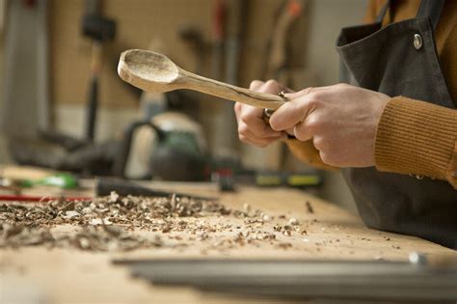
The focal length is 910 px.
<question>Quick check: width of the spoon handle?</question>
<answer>1.7 centimetres</answer>
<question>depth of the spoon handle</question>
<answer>112.5 centimetres</answer>
